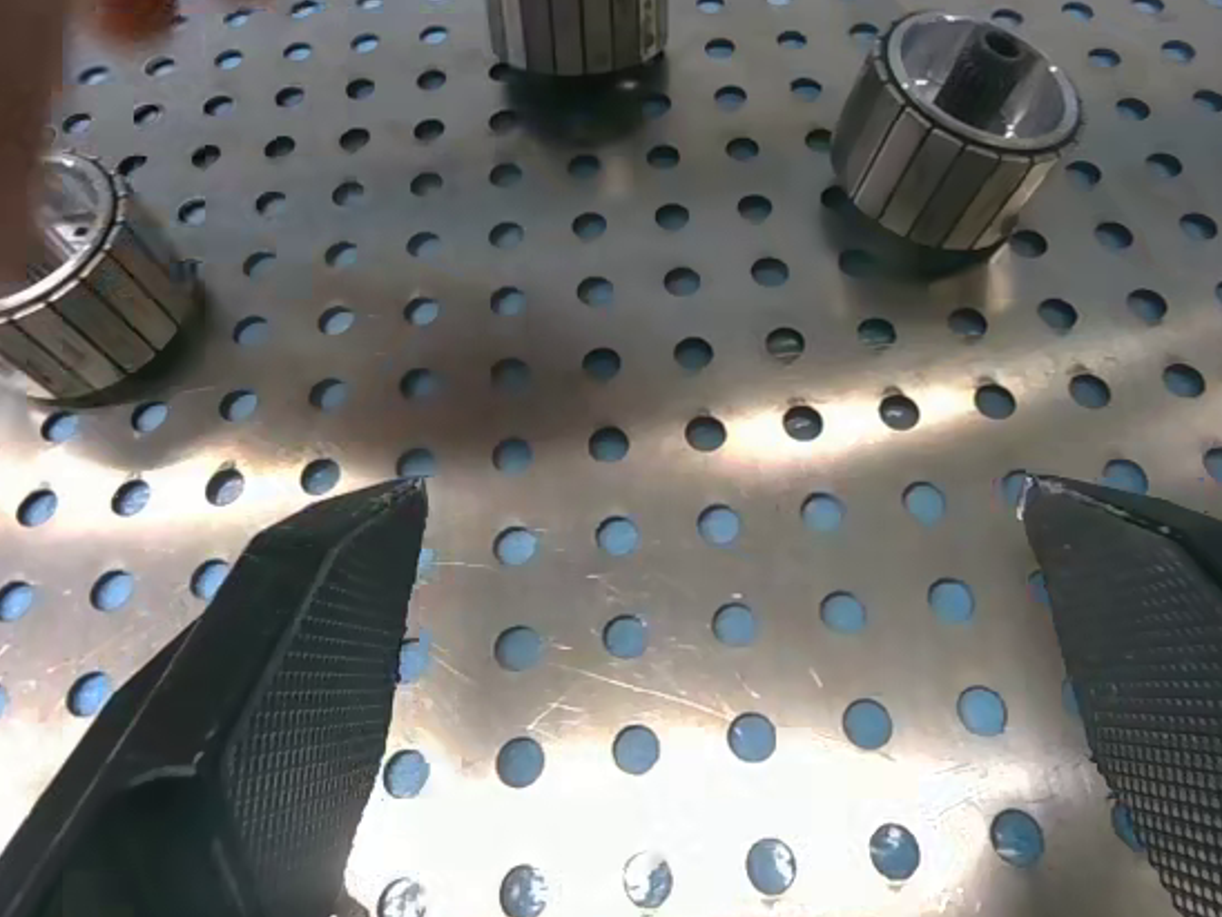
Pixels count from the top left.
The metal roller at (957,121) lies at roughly 0.138 m from the camera.
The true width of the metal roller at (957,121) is 0.034 m.
